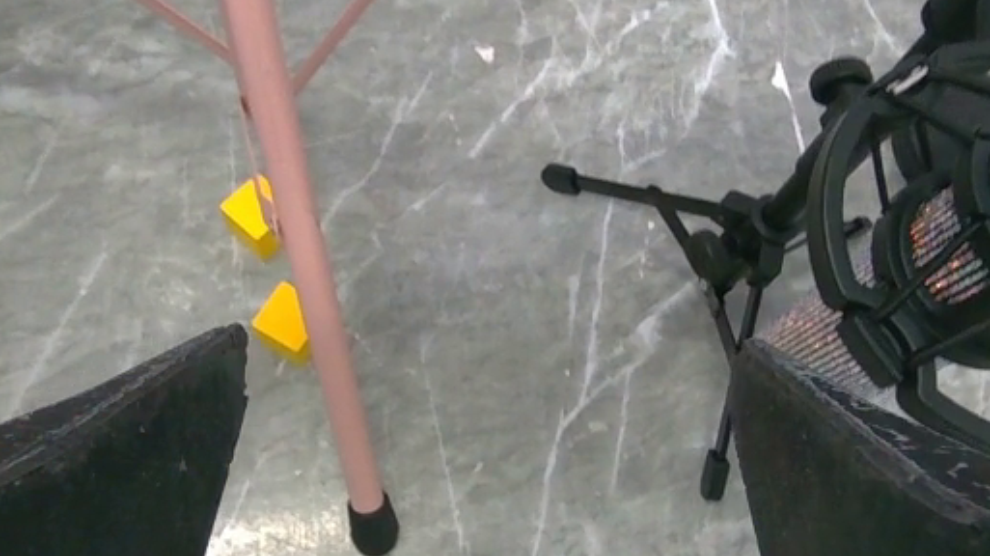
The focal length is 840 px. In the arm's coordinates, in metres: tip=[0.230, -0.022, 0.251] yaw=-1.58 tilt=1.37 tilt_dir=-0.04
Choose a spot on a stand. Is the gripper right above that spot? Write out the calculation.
Stand: pixel (367, 502)
Going straight down, the gripper lands at: (420, 545)
Gap right in the image ≈ -0.023 m
Gap up in the image ≈ 0.012 m
Image right, in the arm's axes = (cos(yaw), sin(yaw)) = (cos(-1.58), sin(-1.58)) = (-0.009, -1.000)
Image up, in the arm's axes = (-sin(yaw), cos(yaw)) = (1.000, -0.009)
Move = gap right × image right + gap up × image up = -0.023 × (-0.009, -1.000) + 0.012 × (1.000, -0.009) = (0.012, 0.023) m
Goal = tip + move = (0.230, -0.022) + (0.012, 0.023) = (0.242, 0.001) m
Length of the move = √(0.012² + 0.023²) = 0.026 m
Lined up (within 0.02 m)? 0.026 ≥ 0.02, so no
